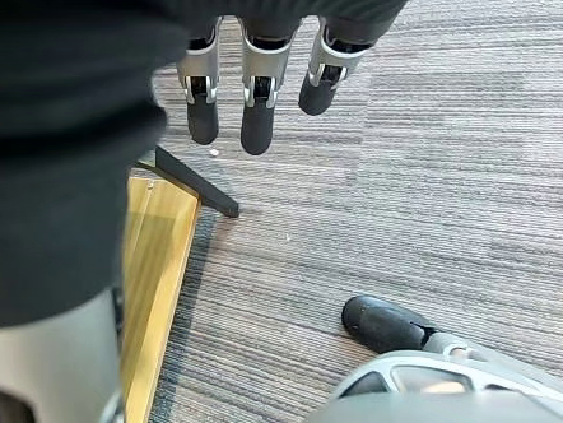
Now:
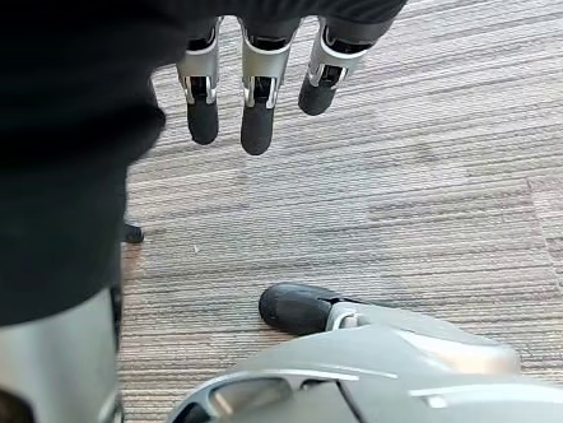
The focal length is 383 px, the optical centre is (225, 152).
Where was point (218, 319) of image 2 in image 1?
[296, 311]
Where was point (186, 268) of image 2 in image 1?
[274, 253]
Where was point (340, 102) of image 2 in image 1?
[483, 122]
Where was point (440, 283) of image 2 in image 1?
[555, 345]
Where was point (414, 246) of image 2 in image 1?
[535, 298]
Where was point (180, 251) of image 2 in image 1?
[271, 236]
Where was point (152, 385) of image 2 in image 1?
[220, 353]
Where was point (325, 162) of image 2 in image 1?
[450, 183]
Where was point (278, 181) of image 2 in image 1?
[390, 191]
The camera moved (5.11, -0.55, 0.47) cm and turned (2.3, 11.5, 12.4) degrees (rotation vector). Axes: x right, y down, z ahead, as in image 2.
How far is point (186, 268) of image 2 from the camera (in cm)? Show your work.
Match in image 1: (274, 253)
Lens distortion: small
Corrected for the turn = (274, 253) rotated by (-2.3, -11.5, -12.4) degrees = (220, 264)
Parallax in x = 220 - 186 = 34 px
Pixels from centre = 220 - 225 = -5 px
Depth = (focal length * move right - pixels from centre * move ahead) / parallax = (383 * 5.11 - (-5) * 0.47) / 34 = (1957.13 - (-2.35)) / 34 = 1959.48 / 34 = 57.6 cm
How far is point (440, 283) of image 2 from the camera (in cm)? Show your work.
Match in image 1: (555, 345)
Lens distortion: too large to triangulate
Estimated depth ~ 47.6 cm
